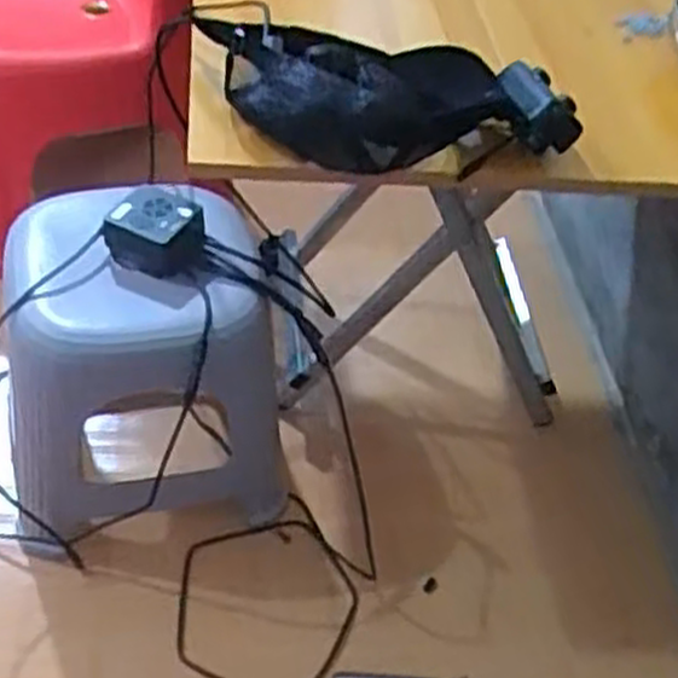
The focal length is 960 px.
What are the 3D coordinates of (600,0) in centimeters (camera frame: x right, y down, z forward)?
(34.0, -44.4, 129.5)

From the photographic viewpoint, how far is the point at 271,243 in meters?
1.421

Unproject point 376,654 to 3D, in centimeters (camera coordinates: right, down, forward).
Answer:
(3.8, 33.6, 102.1)

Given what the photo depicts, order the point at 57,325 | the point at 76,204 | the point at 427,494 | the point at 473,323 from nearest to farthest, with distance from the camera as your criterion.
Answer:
the point at 57,325 < the point at 76,204 < the point at 427,494 < the point at 473,323

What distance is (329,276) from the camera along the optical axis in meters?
1.458

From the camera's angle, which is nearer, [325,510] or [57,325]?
[57,325]

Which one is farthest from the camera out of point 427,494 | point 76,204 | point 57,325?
point 427,494

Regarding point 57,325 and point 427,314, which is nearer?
point 57,325

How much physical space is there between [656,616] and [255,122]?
0.687 m

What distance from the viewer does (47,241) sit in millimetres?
1019

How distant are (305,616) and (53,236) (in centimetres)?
49.8

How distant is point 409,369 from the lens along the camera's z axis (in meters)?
1.357

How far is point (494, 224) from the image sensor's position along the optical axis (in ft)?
4.992

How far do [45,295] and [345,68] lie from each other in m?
0.385

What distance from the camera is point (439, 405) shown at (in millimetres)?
1306

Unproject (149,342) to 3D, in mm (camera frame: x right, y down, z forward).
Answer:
(-192, 4, 958)

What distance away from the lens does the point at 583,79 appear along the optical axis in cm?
103.8

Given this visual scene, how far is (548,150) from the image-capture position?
811mm

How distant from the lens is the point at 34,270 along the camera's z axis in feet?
3.288

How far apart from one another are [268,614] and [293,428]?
0.267 m

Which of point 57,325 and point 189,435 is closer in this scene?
point 57,325

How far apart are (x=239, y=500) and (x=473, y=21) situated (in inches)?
29.46

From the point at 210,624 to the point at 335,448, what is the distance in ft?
0.956
